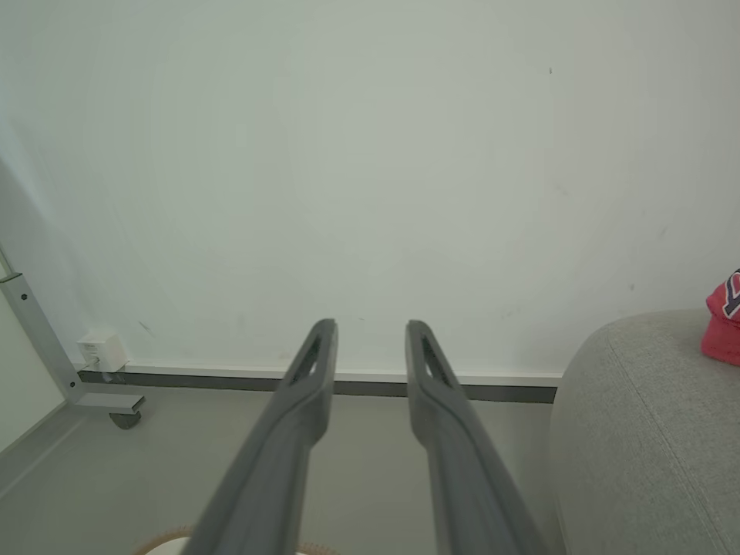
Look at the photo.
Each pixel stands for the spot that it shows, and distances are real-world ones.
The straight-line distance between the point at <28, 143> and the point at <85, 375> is 58.0 cm.
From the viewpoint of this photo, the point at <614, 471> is 29.7 cm away.
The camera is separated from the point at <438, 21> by 54.5 cm.
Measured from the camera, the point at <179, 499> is 65.3 cm away.
